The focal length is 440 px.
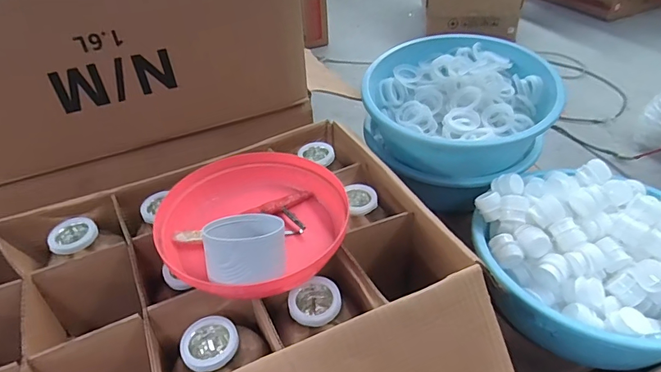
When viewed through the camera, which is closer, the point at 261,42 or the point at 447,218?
the point at 261,42

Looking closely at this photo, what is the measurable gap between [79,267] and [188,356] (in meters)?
0.210

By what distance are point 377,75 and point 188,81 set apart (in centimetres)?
38.5

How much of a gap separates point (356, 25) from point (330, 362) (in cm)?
236.6

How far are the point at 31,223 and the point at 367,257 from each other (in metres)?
0.465

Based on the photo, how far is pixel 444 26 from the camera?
2044mm

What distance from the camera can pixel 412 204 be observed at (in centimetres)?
58.6

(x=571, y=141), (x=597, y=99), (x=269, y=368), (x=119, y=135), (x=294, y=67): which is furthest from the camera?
(x=597, y=99)

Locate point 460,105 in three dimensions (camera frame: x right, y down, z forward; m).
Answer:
(0.256, -0.160, 0.867)

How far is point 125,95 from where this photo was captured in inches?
25.53

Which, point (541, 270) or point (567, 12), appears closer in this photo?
point (541, 270)

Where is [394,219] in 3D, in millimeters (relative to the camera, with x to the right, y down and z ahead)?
(87, 46, 590)

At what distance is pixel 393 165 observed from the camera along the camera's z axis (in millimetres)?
859

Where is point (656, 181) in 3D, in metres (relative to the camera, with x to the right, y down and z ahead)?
(1.018, -0.015, 1.367)

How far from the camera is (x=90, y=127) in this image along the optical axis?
654 mm

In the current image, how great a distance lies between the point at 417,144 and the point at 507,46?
0.958 feet

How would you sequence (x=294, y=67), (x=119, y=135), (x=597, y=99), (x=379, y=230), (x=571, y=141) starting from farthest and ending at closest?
(x=597, y=99)
(x=571, y=141)
(x=294, y=67)
(x=119, y=135)
(x=379, y=230)

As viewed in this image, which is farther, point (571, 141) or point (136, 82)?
point (571, 141)

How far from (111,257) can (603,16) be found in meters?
2.487

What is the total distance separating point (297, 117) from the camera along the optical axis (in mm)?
814

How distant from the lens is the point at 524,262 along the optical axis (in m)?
0.657

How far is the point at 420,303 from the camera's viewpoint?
460mm

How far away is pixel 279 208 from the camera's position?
0.574m
